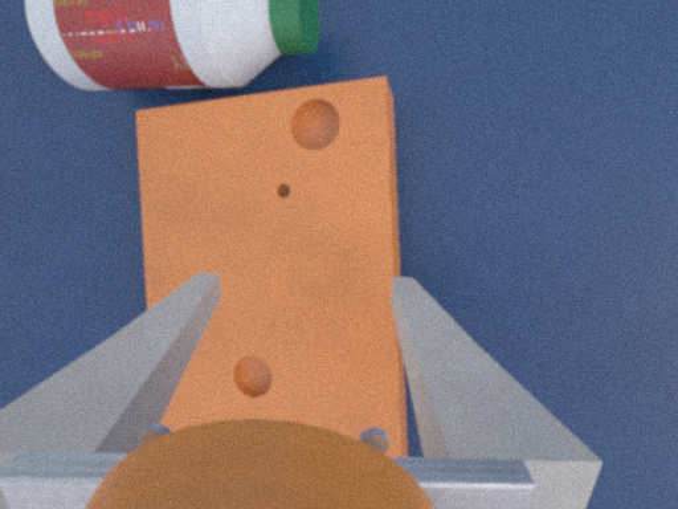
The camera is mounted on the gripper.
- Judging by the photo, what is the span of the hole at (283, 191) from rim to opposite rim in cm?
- 0.6cm
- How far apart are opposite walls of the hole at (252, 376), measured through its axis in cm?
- 2.0cm
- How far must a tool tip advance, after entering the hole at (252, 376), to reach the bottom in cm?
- 0.7cm
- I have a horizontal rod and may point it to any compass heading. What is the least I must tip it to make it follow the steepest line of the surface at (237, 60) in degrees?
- 73°
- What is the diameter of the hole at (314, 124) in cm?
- 2.2cm
